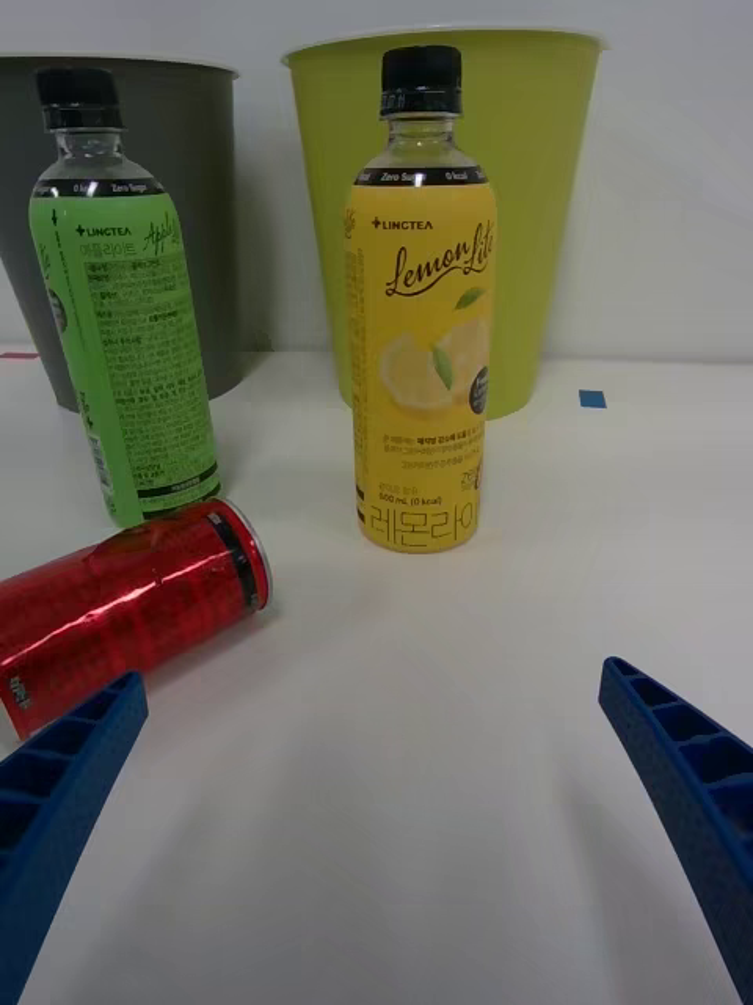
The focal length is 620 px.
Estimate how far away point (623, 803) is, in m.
0.19
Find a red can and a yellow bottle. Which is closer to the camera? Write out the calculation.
Red can: at (58, 636), depth ~ 19.5 cm
Yellow bottle: at (422, 231), depth ~ 22.8 cm
Depths: 19.5 < 22.8
Closer to the camera: red can
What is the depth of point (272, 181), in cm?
53.3
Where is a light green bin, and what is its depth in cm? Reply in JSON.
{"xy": [524, 110], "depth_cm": 34.3}
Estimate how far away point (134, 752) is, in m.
0.21
